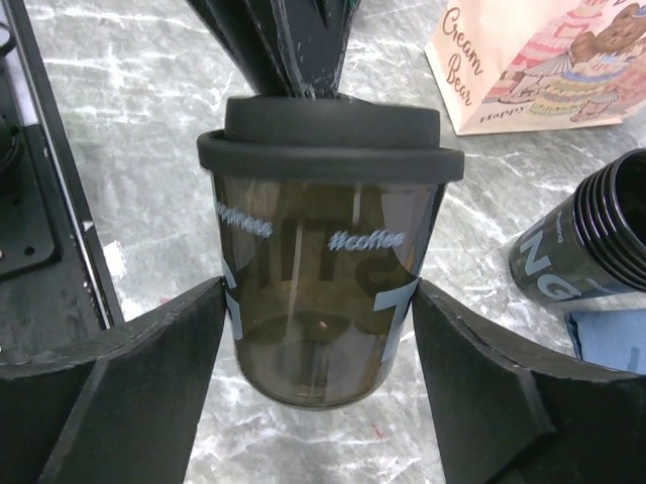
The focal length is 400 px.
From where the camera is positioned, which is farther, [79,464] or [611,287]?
[611,287]

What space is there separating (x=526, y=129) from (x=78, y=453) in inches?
17.35

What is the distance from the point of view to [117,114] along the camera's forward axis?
0.327 meters

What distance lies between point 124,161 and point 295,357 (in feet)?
0.845

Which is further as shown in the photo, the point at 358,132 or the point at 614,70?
the point at 614,70

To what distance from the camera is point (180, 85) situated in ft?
1.145

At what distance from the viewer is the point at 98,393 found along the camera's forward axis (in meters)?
0.071

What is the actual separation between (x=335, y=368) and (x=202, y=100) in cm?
29.5

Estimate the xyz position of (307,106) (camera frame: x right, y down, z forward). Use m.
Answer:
(-0.006, -0.035, 0.103)

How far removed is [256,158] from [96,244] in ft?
0.787

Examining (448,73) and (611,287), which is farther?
(448,73)

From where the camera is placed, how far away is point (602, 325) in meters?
0.333

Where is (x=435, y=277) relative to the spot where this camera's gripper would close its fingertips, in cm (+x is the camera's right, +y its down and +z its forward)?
(9.2, 1.3, 18.0)

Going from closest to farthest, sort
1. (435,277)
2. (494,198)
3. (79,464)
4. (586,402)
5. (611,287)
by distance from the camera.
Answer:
(586,402) < (79,464) < (611,287) < (435,277) < (494,198)

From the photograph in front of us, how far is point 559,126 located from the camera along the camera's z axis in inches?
16.22

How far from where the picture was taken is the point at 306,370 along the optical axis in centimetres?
13.3

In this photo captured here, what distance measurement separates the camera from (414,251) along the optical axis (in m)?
0.125

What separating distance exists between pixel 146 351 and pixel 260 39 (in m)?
0.106

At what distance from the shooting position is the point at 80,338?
261 mm

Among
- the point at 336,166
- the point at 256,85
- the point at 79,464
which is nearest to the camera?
the point at 79,464

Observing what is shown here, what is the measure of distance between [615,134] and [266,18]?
0.459 metres

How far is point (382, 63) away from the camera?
0.405m

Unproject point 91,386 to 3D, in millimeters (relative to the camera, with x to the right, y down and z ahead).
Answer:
(-42, 26, 69)

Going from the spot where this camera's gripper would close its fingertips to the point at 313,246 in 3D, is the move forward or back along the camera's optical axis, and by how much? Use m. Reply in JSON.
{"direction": "back", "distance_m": 0.037}

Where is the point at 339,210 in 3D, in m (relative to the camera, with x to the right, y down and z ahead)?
(0.002, -0.008, 0.106)

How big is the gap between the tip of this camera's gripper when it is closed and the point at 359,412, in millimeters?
169

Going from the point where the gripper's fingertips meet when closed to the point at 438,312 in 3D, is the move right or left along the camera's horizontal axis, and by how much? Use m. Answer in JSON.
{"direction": "right", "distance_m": 0.036}
